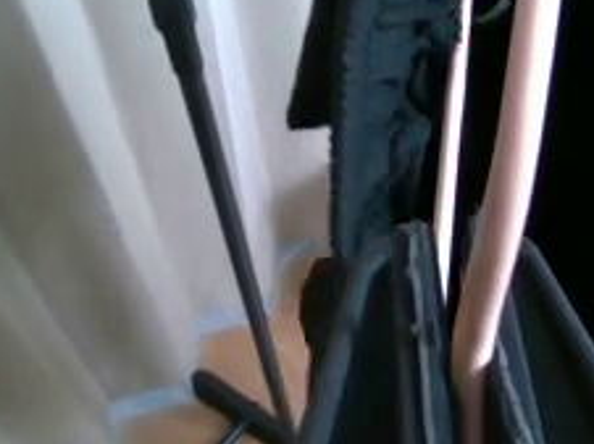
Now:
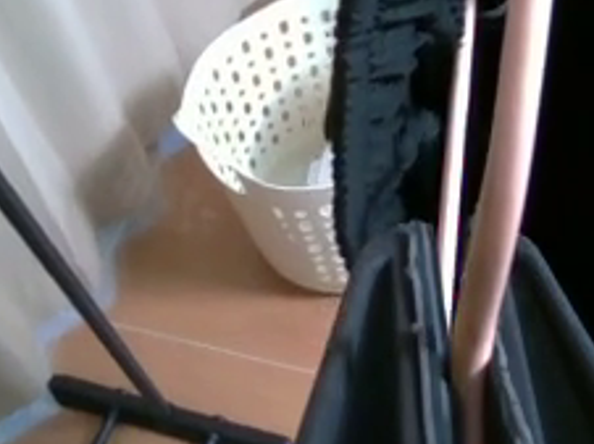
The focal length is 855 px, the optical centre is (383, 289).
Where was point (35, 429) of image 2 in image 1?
[168, 412]
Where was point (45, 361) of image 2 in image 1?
[195, 351]
